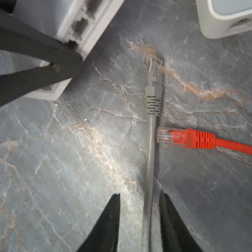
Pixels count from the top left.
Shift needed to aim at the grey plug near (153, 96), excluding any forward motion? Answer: right by 1 cm, up by 5 cm
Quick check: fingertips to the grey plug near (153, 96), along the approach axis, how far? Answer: 5 cm
